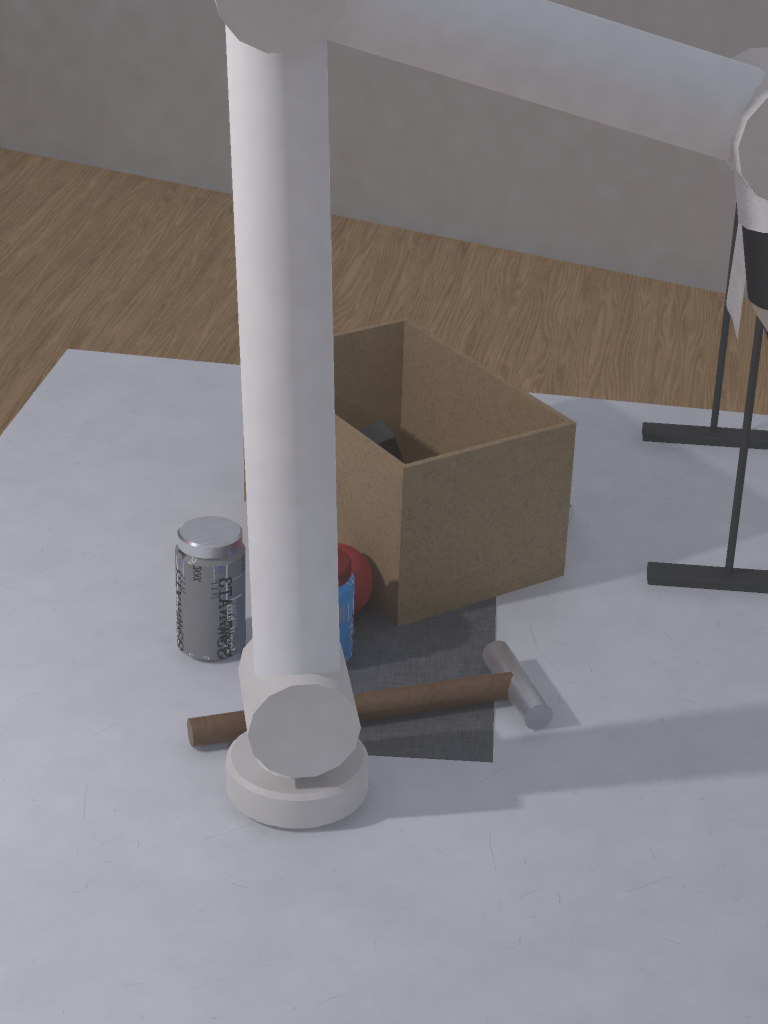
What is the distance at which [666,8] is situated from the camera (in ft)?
14.179

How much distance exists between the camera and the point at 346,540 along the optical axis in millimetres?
1973

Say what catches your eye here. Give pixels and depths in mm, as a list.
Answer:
- hammer (417,699): 1782 mm

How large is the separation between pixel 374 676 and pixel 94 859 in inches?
13.96

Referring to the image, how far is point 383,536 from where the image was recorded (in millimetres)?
1908

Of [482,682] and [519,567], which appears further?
[519,567]

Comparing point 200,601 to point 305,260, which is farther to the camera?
point 200,601

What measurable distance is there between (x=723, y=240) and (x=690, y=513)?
244.3 cm

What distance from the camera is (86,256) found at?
4620mm

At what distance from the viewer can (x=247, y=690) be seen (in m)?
1.630

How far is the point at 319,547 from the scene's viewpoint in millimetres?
1552

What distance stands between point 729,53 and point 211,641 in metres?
2.831

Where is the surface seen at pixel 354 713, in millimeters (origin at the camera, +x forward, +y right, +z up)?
(1605, -23, -160)

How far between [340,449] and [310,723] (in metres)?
0.407

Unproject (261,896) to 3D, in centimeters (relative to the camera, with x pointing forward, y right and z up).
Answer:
(156.8, -9.5, -29.9)

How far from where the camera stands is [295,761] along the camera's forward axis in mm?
1619

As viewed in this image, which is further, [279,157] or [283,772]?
[283,772]

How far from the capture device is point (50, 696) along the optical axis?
1807mm
